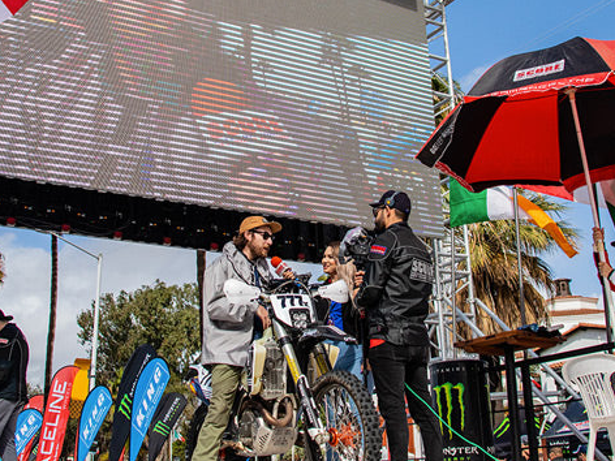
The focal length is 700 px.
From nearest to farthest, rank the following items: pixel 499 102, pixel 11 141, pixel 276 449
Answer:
pixel 276 449 → pixel 499 102 → pixel 11 141

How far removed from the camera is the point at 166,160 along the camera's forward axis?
1144 centimetres

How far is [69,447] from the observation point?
1385 inches

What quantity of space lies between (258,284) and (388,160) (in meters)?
9.59

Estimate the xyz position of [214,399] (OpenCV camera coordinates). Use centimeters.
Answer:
(-50, 91, 378)

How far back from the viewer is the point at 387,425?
11.7 ft

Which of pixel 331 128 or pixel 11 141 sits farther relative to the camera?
pixel 331 128

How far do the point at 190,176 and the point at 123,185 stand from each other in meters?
1.17

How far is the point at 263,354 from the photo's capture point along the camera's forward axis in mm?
3723

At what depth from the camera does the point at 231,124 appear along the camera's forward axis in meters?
12.2

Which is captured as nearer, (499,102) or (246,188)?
(499,102)

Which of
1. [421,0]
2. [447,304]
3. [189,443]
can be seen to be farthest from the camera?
[421,0]

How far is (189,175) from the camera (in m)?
11.6

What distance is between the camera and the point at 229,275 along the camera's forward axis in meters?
3.94

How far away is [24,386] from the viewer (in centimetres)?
589

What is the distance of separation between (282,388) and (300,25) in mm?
10841

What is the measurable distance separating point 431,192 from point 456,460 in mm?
8793

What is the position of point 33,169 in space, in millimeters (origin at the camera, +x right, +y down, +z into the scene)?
(-4089, -903, 10358)

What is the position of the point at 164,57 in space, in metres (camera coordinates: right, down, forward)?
(-2.44, -2.95, 11.91)

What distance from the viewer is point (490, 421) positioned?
537 centimetres

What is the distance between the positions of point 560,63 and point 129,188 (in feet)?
25.3

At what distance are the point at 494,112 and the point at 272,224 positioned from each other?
2.45 m

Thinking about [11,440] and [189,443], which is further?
[11,440]
